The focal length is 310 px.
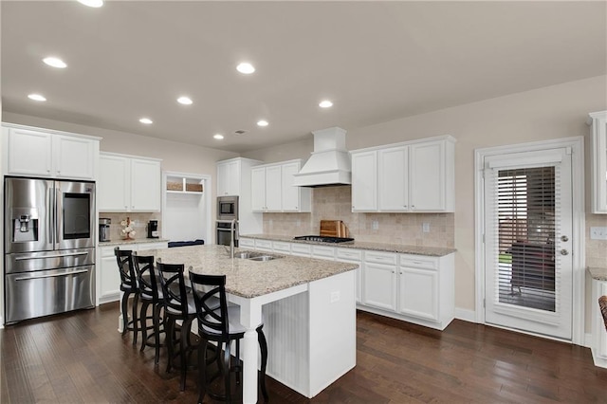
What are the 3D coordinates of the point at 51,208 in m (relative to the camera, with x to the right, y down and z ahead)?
(-3.23, 0.08, 3.96)

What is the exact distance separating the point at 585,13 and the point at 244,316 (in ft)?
9.85

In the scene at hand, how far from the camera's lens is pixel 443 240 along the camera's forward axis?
4.02m

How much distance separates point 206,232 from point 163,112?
9.64 ft

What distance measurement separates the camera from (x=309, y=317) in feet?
7.36

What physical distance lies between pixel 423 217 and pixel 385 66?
86.2 inches

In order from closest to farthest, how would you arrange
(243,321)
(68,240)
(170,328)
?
1. (243,321)
2. (170,328)
3. (68,240)

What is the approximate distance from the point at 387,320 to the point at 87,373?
3.13 meters

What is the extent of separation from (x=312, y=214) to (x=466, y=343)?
10.2ft

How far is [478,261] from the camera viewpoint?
12.3ft

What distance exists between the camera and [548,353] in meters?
2.94

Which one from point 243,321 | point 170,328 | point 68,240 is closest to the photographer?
point 243,321

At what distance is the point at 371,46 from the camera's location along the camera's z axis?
247cm

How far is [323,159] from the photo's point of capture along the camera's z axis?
16.0 feet

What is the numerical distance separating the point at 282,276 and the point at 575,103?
3.44m

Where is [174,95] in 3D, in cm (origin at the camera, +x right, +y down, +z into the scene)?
(-146, -121, 350)

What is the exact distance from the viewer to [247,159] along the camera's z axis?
243 inches

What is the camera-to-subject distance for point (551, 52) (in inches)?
102

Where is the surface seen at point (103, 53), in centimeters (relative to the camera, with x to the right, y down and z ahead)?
(-166, -123, 256)

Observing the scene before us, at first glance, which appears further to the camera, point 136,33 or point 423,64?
point 423,64

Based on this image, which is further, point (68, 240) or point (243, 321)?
point (68, 240)

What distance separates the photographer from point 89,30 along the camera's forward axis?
2242mm

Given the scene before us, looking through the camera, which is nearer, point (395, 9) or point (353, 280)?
point (395, 9)
